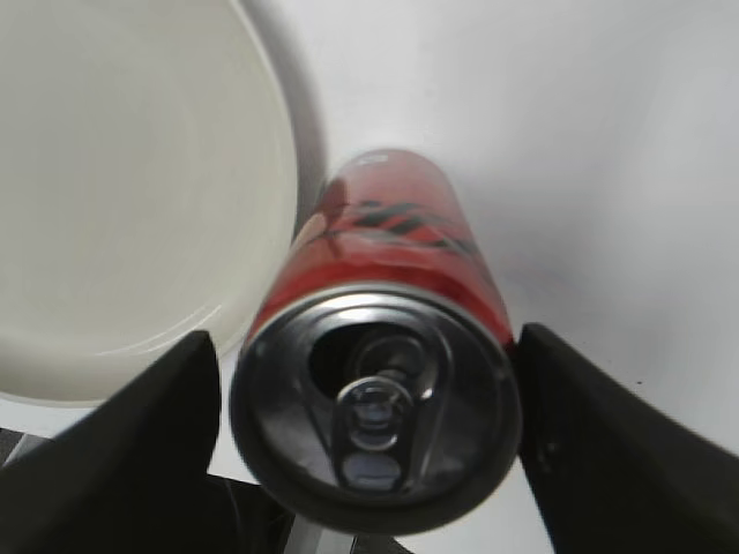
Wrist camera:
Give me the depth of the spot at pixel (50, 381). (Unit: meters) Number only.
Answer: 0.251
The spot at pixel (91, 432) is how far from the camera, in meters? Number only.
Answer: 0.080
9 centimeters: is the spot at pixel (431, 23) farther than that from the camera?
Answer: yes
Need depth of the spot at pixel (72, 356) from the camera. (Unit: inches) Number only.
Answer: 10.1
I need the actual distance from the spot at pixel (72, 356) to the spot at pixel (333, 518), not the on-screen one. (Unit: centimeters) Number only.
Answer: 19.5
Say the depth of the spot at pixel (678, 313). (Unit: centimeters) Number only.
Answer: 24.6
